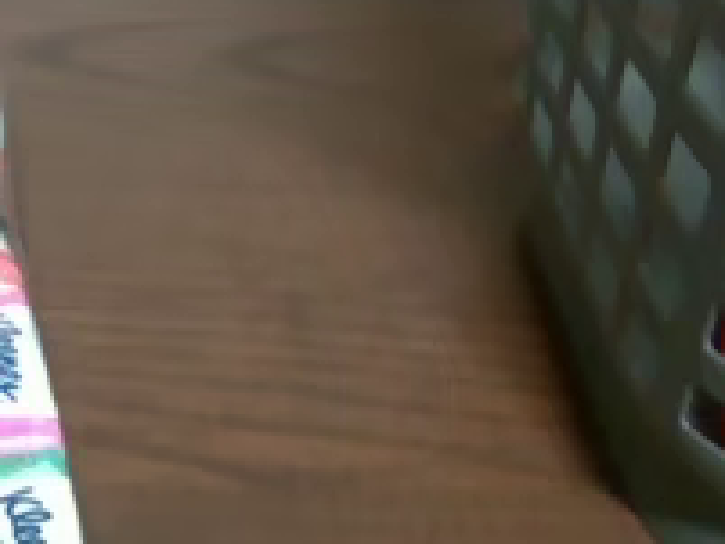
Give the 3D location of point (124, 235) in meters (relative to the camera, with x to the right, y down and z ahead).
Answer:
(-0.080, -0.012, 0.389)

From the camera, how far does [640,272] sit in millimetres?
291

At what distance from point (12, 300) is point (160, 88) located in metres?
0.23

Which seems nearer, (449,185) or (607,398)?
(607,398)

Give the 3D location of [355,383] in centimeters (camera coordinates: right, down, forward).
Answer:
(-0.3, 3.2, 34.4)

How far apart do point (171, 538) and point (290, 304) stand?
10.5 cm

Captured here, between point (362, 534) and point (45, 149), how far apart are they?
0.678 feet

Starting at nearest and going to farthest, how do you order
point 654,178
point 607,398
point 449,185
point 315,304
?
point 654,178, point 607,398, point 315,304, point 449,185

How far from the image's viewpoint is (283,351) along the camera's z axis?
35.1 cm

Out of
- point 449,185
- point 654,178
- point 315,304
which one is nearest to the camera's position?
point 654,178

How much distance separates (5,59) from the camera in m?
0.48

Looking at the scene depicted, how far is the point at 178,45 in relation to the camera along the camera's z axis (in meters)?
0.51

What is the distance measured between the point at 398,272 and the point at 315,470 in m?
0.10

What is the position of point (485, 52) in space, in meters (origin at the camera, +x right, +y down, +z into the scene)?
(0.049, -0.095, 0.537)

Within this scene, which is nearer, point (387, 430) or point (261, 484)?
point (261, 484)

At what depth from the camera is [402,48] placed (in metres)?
0.53

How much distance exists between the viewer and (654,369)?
0.949 ft

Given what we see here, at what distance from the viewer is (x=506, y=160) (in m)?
0.46

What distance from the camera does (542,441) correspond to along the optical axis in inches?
13.27

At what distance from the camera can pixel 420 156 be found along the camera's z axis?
0.46m

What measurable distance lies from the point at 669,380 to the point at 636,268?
0.097 ft

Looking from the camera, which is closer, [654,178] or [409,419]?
[654,178]

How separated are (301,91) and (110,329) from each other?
174mm
